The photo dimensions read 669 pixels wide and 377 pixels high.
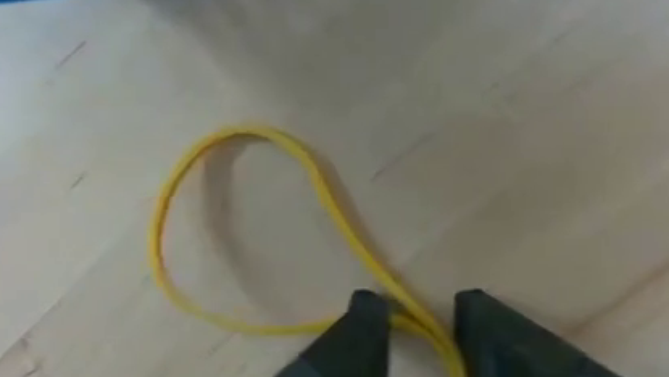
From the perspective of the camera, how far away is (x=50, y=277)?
127mm

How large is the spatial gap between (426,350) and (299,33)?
2.72 inches

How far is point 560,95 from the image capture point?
0.092 m

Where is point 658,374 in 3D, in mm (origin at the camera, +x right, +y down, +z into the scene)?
(66, 38, 98)

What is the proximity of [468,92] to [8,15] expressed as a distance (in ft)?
0.310

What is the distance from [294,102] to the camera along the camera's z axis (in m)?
0.104

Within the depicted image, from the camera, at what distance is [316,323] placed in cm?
11.3

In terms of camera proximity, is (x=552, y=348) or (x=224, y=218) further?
(x=224, y=218)

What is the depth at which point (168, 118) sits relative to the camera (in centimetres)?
11.1

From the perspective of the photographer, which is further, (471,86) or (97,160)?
(97,160)

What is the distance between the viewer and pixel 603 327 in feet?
0.323

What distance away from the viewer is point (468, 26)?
94mm

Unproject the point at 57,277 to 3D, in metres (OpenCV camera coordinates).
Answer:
(-0.064, 0.021, 0.126)

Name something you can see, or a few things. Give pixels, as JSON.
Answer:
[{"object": "yellow band", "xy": [239, 232]}]

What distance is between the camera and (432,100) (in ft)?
0.320

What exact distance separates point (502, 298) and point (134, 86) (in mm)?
86

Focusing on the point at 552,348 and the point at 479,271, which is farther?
the point at 479,271
